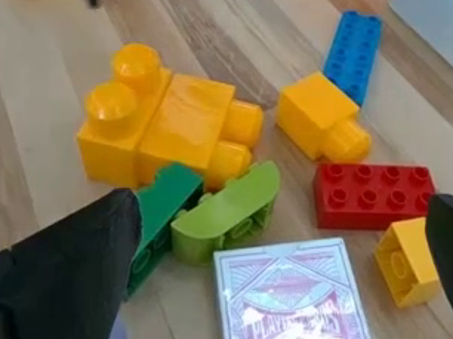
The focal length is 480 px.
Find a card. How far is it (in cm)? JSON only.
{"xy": [299, 304], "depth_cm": 22.1}
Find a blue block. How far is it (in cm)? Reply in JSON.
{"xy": [353, 54], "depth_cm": 34.7}
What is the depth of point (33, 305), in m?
0.064
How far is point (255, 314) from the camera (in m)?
0.217
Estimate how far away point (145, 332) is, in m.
0.225
